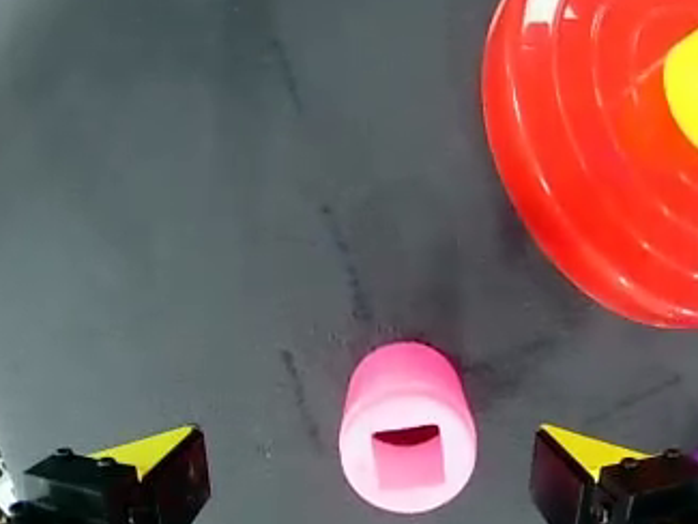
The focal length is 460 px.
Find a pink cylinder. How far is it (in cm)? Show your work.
Location: (406, 434)
Opposite edges: (342, 427), (473, 427)
Apparent size = 473 - 342 = 131 px
Actual size ≈ 3.1 cm
Depth = focal length × actual size / apparent size = 460 × 3.1 / 131 = 10.9 cm
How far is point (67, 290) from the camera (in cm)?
16.0
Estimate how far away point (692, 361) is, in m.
0.155
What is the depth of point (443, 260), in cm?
15.6
